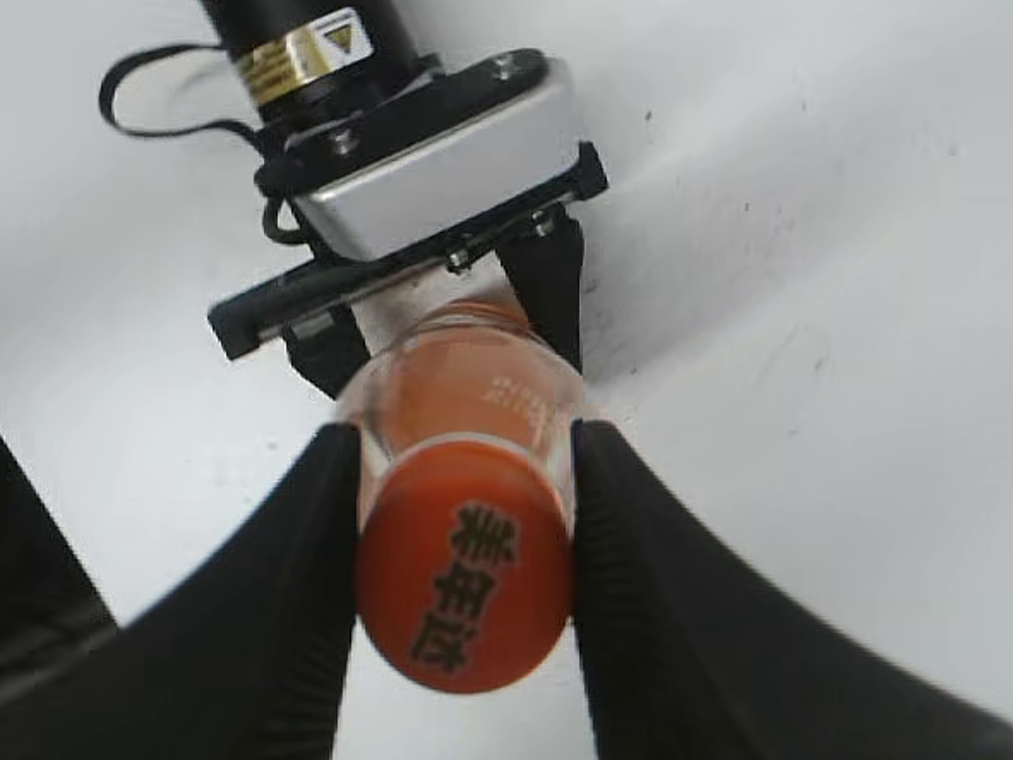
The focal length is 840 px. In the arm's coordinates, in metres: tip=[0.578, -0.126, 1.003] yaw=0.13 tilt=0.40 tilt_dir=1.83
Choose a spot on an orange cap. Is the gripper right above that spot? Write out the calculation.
Orange cap: at (465, 563)
Where the gripper would land: (468, 492)
Error right in the image ≈ 0.000 m
Error up in the image ≈ -0.004 m
Image right, in the arm's axes = (cos(yaw), sin(yaw)) = (cos(0.13), sin(0.13)) = (0.992, 0.130)
Image up, in the arm's axes = (-sin(yaw), cos(yaw)) = (-0.130, 0.992)
Move = error right × image right + error up × image up = 0.000 × (0.992, 0.130) + (-0.004) × (-0.130, 0.992) = (0.001, -0.004) m
Goal = tip + move = (0.578, -0.126) + (0.001, -0.004) = (0.579, -0.130) m
Distance to move = √(0.001² + (-0.004)²) = 0.004 m
Lined up (within 0.02 m)? 0.004 < 0.02, so yes
